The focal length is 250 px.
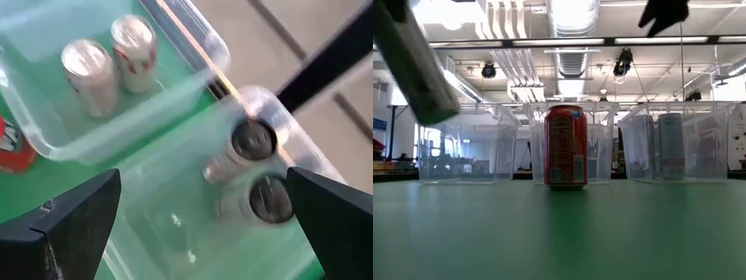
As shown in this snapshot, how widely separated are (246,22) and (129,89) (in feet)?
4.65

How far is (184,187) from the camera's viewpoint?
412 mm

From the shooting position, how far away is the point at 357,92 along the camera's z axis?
5.047 ft

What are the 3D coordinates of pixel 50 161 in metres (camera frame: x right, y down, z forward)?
(-0.213, 0.033, 0.395)

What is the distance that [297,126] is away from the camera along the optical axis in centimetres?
30.4

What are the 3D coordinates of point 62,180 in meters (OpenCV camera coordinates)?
(-0.191, 0.063, 0.389)

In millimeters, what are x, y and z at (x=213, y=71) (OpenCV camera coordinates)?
(33, -84, 311)

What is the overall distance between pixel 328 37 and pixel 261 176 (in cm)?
177.6

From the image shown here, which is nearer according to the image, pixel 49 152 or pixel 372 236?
pixel 372 236

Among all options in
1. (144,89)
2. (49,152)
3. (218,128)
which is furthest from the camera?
(144,89)

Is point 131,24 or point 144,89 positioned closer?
point 131,24

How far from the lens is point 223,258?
387mm

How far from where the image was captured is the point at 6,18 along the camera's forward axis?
0.33 metres

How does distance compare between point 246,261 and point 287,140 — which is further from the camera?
point 246,261

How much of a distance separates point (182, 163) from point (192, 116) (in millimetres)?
88

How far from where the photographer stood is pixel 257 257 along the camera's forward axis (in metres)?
0.40

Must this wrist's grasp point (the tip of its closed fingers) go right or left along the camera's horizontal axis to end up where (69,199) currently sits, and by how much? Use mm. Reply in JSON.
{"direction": "left", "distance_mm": 45}

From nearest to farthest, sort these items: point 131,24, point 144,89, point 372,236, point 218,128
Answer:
1. point 372,236
2. point 218,128
3. point 131,24
4. point 144,89

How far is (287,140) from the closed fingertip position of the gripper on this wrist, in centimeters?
23.2

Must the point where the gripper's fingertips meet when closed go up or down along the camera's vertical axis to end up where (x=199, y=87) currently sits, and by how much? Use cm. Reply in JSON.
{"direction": "up", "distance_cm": 8.2}

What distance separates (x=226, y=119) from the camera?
308 mm

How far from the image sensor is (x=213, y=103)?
46.5 centimetres

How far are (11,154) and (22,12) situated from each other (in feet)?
0.58

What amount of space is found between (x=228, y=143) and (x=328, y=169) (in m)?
0.12

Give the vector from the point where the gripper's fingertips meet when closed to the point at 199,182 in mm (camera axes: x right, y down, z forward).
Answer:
(11, 52, 308)

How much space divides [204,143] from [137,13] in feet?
0.97

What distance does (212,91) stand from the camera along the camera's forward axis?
47.2 cm
